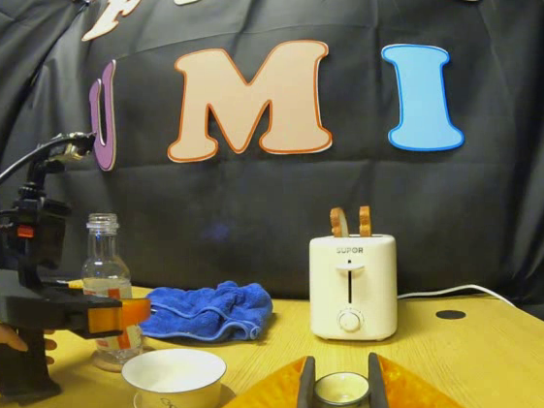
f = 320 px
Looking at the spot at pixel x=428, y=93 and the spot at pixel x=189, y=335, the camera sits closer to the spot at pixel x=189, y=335.
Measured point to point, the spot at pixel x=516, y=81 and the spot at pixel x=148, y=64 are 38.8 in apart.
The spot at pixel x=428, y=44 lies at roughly 24.7 in from the camera.
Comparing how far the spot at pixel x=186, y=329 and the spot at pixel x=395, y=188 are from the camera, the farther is the spot at pixel x=395, y=188.
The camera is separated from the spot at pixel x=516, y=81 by 20.8 in.
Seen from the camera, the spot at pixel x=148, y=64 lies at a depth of 30.9 in.
